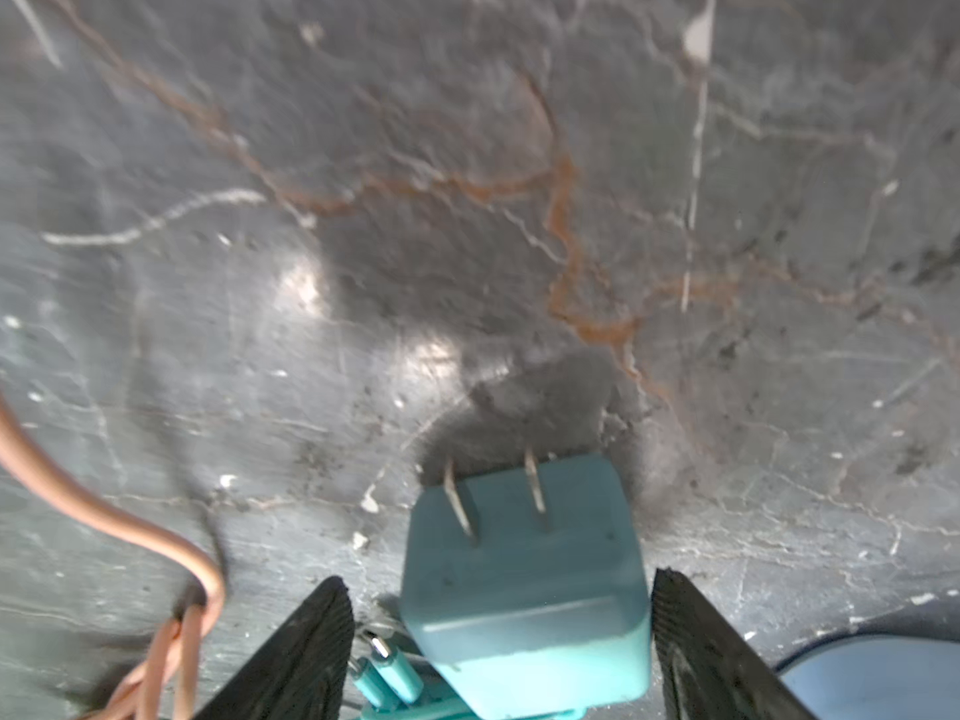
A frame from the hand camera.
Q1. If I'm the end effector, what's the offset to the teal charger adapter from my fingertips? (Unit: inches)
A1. right 0.1, up 0.9, back 0.6

